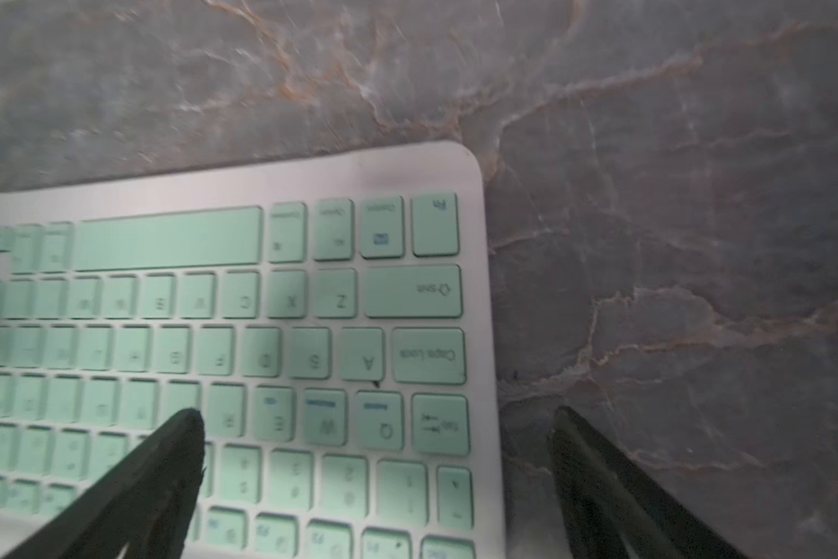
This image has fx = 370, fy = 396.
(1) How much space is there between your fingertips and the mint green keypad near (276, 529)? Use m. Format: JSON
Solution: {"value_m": 0.052}
